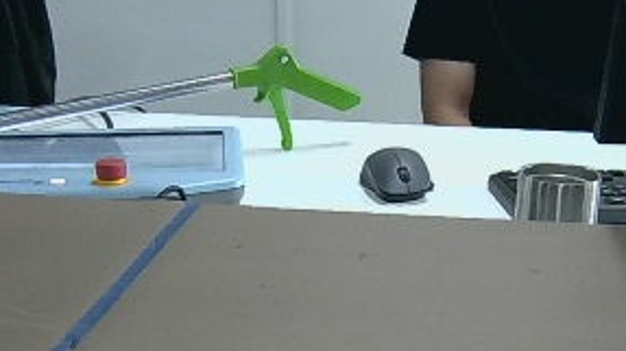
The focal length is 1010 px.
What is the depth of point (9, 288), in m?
0.54
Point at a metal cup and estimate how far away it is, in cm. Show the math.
Position in the image: (557, 192)
Edge pixels: (515, 192), (598, 192)
Size in pixels = 598 − 515 = 83 px
True size ≈ 5.6 cm
Distance = focal length × true size / size in pixels = 1010 × 5.6 / 83 = 68.1 cm
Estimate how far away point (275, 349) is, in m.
0.48
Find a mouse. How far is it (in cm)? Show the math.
Position in the image: (395, 171)
Edge pixels: (360, 174), (428, 174)
Size in pixels = 428 − 360 = 68 px
True size ≈ 7.3 cm
Distance = focal length × true size / size in pixels = 1010 × 7.3 / 68 = 108.4 cm
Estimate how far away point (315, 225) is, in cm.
64.0
